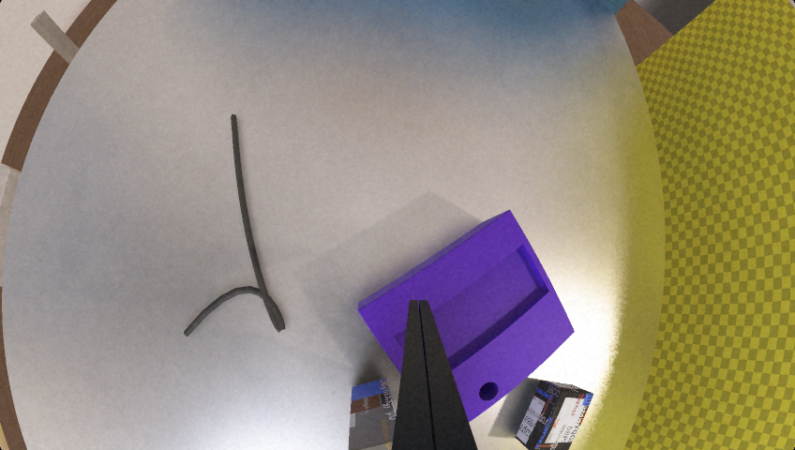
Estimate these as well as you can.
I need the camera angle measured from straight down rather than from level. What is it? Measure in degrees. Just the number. 12
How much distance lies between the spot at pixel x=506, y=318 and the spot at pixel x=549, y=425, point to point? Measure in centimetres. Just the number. 12
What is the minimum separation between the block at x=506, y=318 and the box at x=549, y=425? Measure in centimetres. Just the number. 5
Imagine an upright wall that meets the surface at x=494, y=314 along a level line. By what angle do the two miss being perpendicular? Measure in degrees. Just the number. 0
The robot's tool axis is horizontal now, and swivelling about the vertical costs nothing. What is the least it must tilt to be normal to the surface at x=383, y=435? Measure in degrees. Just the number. 0
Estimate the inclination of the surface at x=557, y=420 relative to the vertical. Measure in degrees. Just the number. 90
